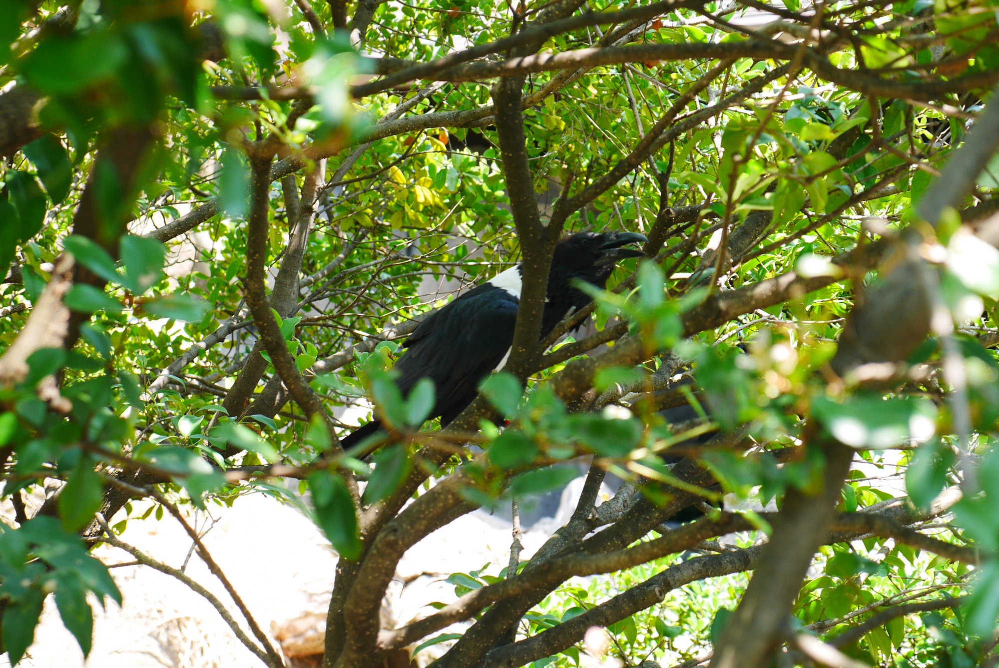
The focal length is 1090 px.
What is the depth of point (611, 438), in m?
0.93
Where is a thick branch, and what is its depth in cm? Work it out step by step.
Position in the image: (260, 291)
Edge pixels: (250, 153), (306, 415)
Apparent size = sqrt((306 - 250)^2 + (415 - 153)^2) = 268 px
Real size ≈ 32.0 cm
Depth = focal length * real size / apparent size = 1090 * 32.0 / 268 = 130.1 cm
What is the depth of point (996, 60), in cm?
109.3
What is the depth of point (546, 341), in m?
1.52
